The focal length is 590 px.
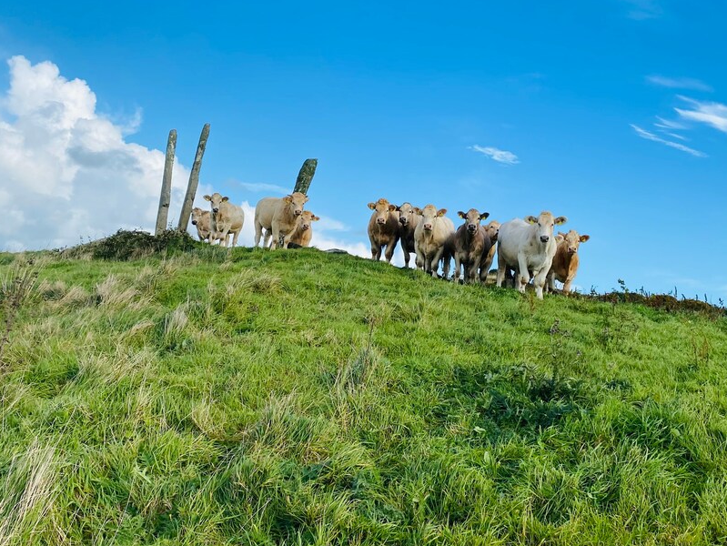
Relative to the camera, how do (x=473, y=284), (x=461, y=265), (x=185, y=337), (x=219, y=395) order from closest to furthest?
(x=219, y=395) < (x=185, y=337) < (x=473, y=284) < (x=461, y=265)

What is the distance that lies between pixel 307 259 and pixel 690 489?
13451 millimetres

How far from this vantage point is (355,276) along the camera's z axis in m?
14.9

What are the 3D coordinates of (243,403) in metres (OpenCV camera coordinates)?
(-1.22, 1.35, 6.38)

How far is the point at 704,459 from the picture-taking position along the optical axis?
5.31 meters

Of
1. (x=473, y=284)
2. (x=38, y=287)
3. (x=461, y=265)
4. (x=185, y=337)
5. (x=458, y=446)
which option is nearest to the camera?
(x=458, y=446)

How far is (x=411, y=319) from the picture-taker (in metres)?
10.3

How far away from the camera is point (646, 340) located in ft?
33.7

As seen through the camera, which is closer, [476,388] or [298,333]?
[476,388]

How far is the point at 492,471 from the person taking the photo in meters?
5.12

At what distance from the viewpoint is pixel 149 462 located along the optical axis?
5243mm

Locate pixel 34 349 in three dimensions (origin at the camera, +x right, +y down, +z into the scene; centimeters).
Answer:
(-393, 91, 755)

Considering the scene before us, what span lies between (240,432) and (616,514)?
3290mm

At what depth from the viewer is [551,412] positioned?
615cm

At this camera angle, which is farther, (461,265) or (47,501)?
(461,265)

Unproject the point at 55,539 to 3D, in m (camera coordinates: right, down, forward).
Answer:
(-2.10, 1.82, 4.41)

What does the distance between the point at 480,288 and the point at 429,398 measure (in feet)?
30.2

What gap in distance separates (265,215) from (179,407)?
2224 centimetres

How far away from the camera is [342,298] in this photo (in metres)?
11.8

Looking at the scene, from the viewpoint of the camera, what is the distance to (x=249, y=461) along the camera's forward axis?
16.3 ft

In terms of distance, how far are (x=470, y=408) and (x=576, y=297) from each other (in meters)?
12.0

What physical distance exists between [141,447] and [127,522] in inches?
39.0
